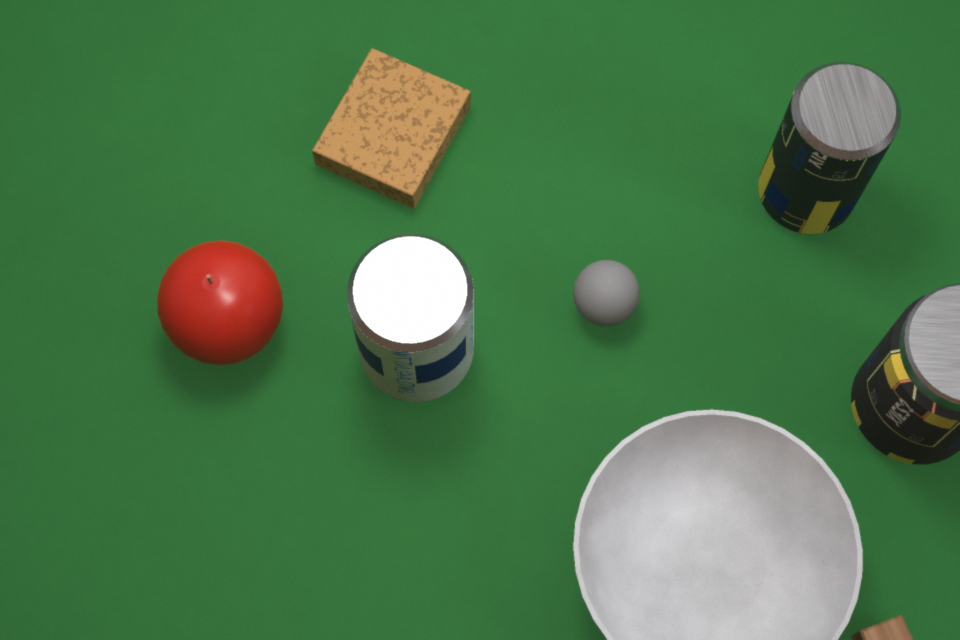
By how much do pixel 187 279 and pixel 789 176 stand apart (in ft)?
1.247

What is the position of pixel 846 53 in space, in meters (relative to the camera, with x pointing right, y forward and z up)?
(0.256, 1.061, 0.186)

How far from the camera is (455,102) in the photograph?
40.22 inches

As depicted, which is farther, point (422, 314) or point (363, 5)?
point (363, 5)

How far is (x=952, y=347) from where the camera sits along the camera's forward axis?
857 millimetres

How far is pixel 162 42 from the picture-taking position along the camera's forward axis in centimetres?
106.2

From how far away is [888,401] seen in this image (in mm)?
899

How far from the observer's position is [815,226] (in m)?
0.997

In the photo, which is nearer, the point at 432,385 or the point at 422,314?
the point at 422,314

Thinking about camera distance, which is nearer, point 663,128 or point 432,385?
point 432,385

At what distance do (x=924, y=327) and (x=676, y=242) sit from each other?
0.202 m

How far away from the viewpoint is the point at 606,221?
101.7 centimetres

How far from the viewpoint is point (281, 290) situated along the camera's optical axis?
961 millimetres

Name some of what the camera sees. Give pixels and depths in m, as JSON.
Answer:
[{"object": "can", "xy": [828, 146], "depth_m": 0.902}]

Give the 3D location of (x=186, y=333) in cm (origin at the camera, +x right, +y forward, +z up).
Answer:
(-17.9, 92.8, -0.8)

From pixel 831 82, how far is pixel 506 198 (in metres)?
0.230

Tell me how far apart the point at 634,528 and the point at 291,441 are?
22.3cm

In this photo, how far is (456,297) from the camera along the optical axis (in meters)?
0.881
